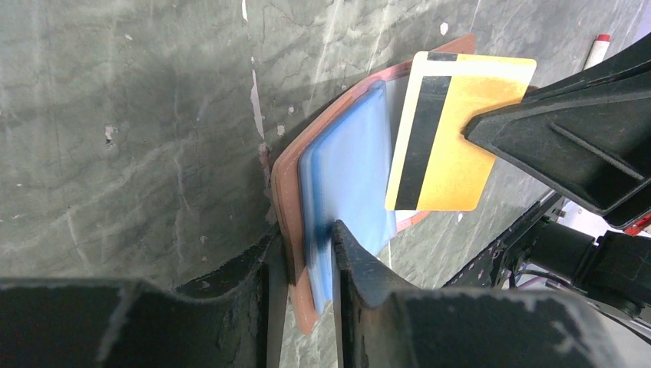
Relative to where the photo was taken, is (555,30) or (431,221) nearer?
(431,221)

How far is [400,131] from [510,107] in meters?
0.051

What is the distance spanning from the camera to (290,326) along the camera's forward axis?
0.183m

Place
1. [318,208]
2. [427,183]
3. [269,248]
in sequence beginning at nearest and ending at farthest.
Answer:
[269,248] < [318,208] < [427,183]

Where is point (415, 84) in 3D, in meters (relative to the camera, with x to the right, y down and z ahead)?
(0.041, -0.046, 0.149)

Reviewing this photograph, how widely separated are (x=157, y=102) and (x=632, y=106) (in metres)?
0.189

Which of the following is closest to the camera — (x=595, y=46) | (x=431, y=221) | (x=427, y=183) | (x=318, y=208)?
(x=318, y=208)

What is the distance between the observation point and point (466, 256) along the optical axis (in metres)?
0.328

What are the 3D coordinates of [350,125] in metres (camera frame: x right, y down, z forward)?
(0.011, -0.026, 0.141)

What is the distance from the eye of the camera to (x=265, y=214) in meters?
0.143

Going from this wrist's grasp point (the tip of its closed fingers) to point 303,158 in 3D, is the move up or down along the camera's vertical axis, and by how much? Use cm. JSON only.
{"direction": "up", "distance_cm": 2.8}

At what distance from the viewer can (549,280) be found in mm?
422

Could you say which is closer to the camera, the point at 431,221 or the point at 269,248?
the point at 269,248

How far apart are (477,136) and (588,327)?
0.140 m

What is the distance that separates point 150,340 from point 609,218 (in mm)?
203

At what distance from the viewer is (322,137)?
0.133 metres

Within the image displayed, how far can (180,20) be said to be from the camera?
9.7cm

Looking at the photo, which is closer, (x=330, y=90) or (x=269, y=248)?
(x=269, y=248)

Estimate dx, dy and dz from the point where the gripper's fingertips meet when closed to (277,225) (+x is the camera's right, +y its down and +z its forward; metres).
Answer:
(-0.013, -0.001, -0.013)

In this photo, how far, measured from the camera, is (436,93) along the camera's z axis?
0.151m

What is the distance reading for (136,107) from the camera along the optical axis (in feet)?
0.319

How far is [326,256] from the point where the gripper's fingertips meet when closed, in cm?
1.9

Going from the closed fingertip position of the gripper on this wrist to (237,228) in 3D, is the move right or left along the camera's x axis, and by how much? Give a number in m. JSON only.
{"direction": "left", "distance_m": 0.030}

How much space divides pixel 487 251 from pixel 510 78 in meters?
0.262

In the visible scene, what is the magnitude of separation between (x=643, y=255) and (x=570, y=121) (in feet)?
1.042

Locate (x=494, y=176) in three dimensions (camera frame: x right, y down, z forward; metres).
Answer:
(0.156, -0.009, 0.302)

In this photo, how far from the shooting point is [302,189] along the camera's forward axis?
5.28 inches
